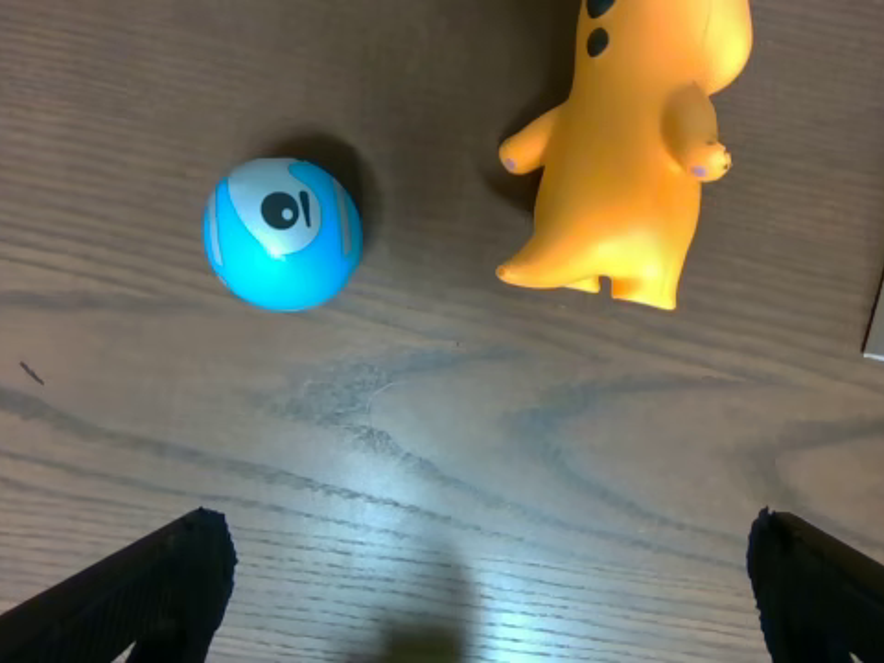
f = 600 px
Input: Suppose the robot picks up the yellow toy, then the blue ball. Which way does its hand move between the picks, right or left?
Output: left
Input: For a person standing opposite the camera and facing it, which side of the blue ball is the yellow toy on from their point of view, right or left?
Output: left
